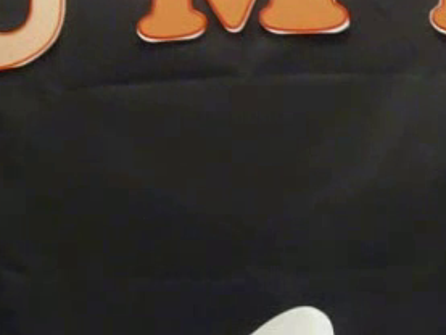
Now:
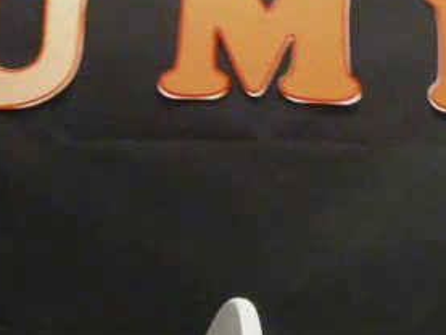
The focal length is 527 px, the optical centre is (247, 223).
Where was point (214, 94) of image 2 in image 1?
[193, 33]
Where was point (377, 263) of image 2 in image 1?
[384, 200]
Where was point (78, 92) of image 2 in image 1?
[65, 46]
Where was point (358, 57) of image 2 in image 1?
out of view
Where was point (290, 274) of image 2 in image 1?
[290, 211]
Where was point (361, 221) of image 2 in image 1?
[362, 155]
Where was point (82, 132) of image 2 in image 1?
[73, 83]
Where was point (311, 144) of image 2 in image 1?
[301, 75]
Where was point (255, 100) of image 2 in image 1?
[235, 36]
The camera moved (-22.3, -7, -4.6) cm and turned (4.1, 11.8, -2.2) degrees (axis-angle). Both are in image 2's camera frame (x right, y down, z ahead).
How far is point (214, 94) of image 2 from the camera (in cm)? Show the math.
Match in image 1: (193, 33)
Lens distortion: too large to triangulate
Depth by eye ≈ 101.3 cm
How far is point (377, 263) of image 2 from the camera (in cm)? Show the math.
Match in image 1: (384, 200)
Lens distortion: too large to triangulate
Depth by eye ≈ 111.5 cm
